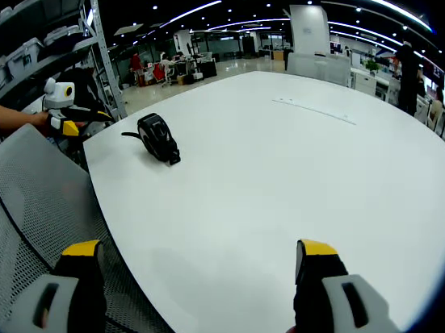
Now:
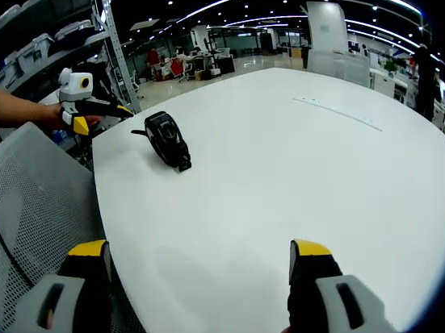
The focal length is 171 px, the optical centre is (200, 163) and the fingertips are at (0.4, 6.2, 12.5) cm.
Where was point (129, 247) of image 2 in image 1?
[128, 245]
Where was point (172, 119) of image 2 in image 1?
[162, 120]
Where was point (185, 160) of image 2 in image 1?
[175, 155]
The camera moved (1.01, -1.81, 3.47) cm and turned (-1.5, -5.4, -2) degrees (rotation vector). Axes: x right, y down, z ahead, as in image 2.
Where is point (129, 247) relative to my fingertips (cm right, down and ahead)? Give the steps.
Same point in image 1: (128, 245)
Lens distortion: too large to triangulate
Depth ≈ 18.3 cm
Right of the camera ≈ -9.0 cm
Down from the camera ≈ 10.6 cm
From the fingertips = (right, down, depth) - fingertips = (-9.0, 10.6, 18.3) - (0.4, 6.2, 12.5) = (-9.4, 4.4, 5.8) cm
Between the fingers? no
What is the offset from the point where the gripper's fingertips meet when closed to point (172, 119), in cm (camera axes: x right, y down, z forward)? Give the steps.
Same point in image 1: (162, 120)
Lens distortion: small
Without the rotation = (162, 120) rotated by (1.5, 5.4, 2) degrees = (180, 115)
Shift in x = 180 - 172 = 8 px, too small to triangulate
Depth ≈ 27.8 cm
Right of the camera ≈ -4.8 cm
Down from the camera ≈ -7.3 cm
From the fingertips = (right, down, depth) - fingertips = (-4.8, -7.3, 27.8) - (0.4, 6.2, 12.5) = (-5.2, -13.5, 15.3) cm
Between the fingers? no
